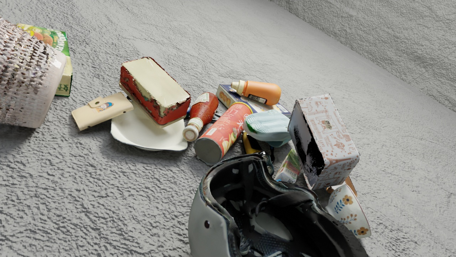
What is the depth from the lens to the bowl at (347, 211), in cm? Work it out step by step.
Edges: (334, 189), (368, 236)
Physical size across the view ≈ 12.2 cm
Size in the image = √((368 - 334)² + (236 - 189)²) = 58 px
Focal length ≈ 330 px
Depth = focal length × physical size / size in the image = 330 × 12.2 / 58 = 69.4 cm
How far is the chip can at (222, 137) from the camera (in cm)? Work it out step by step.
Edges: (199, 159), (250, 108)
Physical size across the view ≈ 17.5 cm
Size in the image = √((250 - 199)² + (159 - 108)²) = 72 px
Depth = focal length × physical size / size in the image = 330 × 17.5 / 72 = 80.2 cm
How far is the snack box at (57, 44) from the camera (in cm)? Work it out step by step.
Edges: (28, 24), (68, 97)
Physical size across the view ≈ 19.7 cm
Size in the image = √((68 - 28)² + (97 - 24)²) = 83 px
Depth = focal length × physical size / size in the image = 330 × 19.7 / 83 = 78.3 cm
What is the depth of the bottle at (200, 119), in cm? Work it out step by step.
Edges: (210, 92), (189, 141)
Physical size across the view ≈ 13.0 cm
Size in the image = √((210 - 189)² + (141 - 92)²) = 53 px
Depth = focal length × physical size / size in the image = 330 × 13.0 / 53 = 80.9 cm
